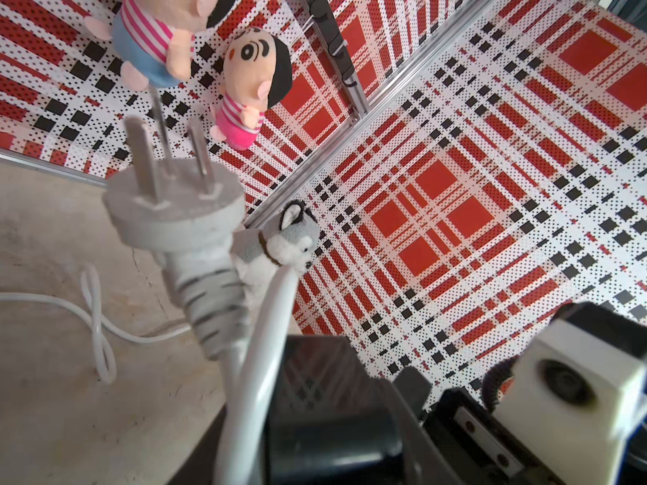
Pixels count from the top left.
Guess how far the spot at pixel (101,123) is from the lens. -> Depth: 43.3 cm.
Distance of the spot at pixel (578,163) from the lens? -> The spot at pixel (578,163) sits about 58.3 cm away.
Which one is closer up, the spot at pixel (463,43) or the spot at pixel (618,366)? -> The spot at pixel (618,366).
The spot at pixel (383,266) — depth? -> Roughly 70.9 cm.
